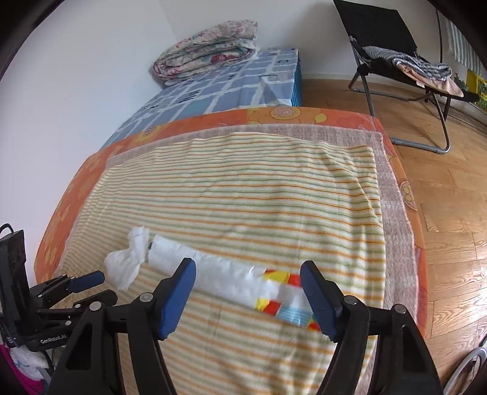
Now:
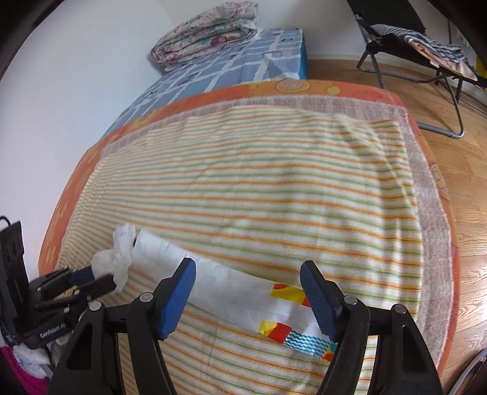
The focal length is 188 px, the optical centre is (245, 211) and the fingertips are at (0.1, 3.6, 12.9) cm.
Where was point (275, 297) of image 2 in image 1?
[267, 279]
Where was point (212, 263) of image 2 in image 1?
[217, 258]
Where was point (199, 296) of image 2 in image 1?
[207, 283]
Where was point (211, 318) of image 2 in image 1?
[216, 302]
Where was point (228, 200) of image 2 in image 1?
[230, 211]
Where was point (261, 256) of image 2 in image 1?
[255, 253]
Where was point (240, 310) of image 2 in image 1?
[240, 292]
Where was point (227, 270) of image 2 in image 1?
[229, 262]
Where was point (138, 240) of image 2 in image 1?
[154, 241]
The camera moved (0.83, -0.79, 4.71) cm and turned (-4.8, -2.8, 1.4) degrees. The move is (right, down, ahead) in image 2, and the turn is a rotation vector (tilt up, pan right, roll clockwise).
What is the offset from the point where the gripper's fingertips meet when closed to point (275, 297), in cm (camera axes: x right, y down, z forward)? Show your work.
Same point in image 1: (267, 279)
Lens distortion: small
Corrected for the turn = (267, 279) rotated by (4.8, 2.8, -1.4) degrees = (277, 261)
Parallax in y = 261 - 297 = -36 px
Pixels from centre = 261 - 211 = 50 px
Depth = (focal length * move down - pixels from centre * move ahead) / parallax = (188 * (-0.79) - 50 * 4.71) / (-36) = (-148.52 - 235.5) / (-36) = -384.02 / (-36) = 10.7 cm
Right of the camera: about 1.9 cm
Down from the camera: about 5.3 cm
From the fingertips = (right, down, depth) - fingertips = (1.9, 5.3, 10.7) - (0.1, 3.6, 12.9) = (1.8, 1.7, -2.2) cm
Between the fingers? maybe
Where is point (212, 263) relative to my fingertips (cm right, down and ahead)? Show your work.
Same point in image 1: (217, 258)
Lens distortion: small
Corrected for the turn = (217, 258) rotated by (4.8, 2.8, -1.4) degrees = (228, 242)
Parallax in y = 242 - 263 = -21 px
Pixels from centre = 242 - 211 = 31 px
Depth = (focal length * move down - pixels from centre * move ahead) / parallax = (188 * (-0.79) - 31 * 4.71) / (-21) = (-148.52 - 146.01) / (-21) = -294.53 / (-21) = 14.0 cm
Right of the camera: about -2.5 cm
Down from the camera: about 4.1 cm
From the fingertips = (right, down, depth) - fingertips = (-2.5, 4.1, 14.0) - (0.1, 3.6, 12.9) = (-2.6, 0.5, 1.1) cm
Between the fingers? maybe
